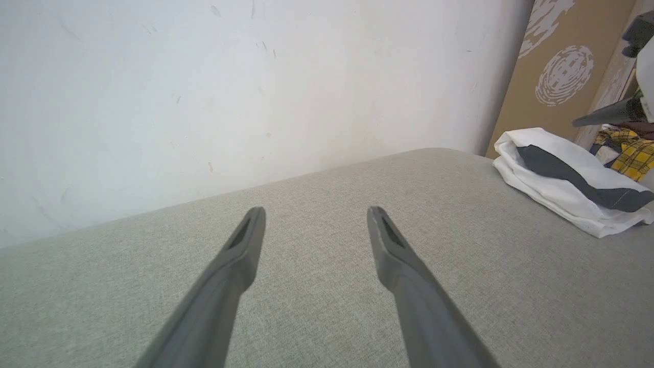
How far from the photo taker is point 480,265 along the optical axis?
0.230 metres

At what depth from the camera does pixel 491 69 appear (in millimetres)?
868

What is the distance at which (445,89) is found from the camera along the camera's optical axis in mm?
773

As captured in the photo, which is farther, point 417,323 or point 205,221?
point 205,221

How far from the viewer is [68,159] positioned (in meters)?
0.367

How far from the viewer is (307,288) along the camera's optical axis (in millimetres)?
203

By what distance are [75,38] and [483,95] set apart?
42.93 inches

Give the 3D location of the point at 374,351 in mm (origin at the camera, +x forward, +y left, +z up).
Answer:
(160, -32, -111)

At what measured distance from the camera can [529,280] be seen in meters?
0.217

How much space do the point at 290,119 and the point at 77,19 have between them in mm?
351

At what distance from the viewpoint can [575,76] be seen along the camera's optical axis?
0.700 metres

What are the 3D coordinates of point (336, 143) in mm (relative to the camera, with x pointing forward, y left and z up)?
(627, -29, 87)

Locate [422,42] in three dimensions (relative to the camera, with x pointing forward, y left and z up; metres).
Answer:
(0.647, -0.256, 0.356)

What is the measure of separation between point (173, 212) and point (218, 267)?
0.309 meters

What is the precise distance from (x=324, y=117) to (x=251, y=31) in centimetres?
22.7

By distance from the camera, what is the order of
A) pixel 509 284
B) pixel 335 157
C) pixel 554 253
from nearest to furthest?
pixel 509 284 → pixel 554 253 → pixel 335 157

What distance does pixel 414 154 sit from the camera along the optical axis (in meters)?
0.529

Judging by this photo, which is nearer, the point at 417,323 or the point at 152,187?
the point at 417,323

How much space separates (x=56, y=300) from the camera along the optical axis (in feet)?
0.637

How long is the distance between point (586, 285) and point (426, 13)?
65.3cm

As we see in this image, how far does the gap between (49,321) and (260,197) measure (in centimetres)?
22.9

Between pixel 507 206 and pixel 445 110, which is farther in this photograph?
pixel 445 110

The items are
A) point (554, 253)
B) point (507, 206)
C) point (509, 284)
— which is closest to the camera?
point (509, 284)
